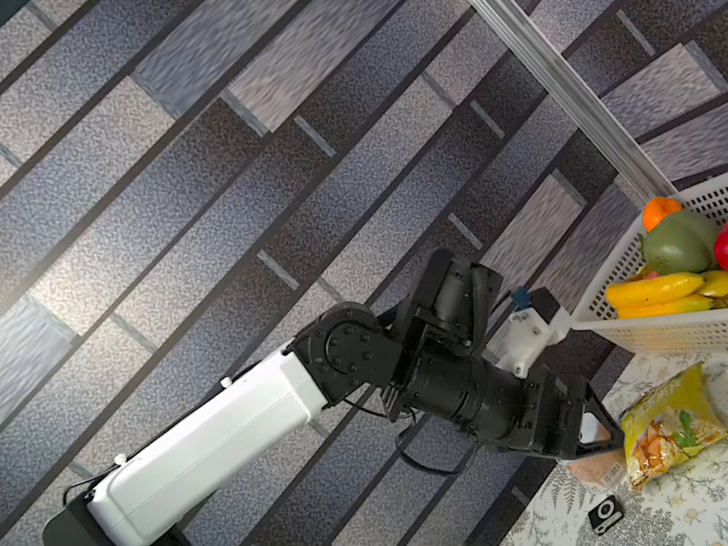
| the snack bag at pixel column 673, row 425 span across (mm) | 108 |
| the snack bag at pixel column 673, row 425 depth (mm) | 571 |
